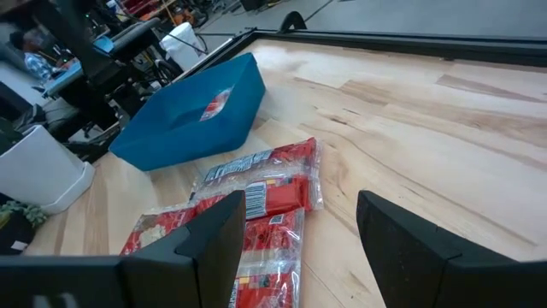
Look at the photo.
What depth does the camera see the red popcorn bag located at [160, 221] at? 32.8 centimeters.
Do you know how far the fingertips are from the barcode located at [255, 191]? 18.5 centimeters.
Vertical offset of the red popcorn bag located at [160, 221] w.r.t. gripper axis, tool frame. Down 13.2 centimeters.
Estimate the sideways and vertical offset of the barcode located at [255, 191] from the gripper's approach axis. Left 3.2 centimeters and down 8.1 centimeters.
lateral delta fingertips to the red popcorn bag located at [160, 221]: Left 14.8 centimeters.
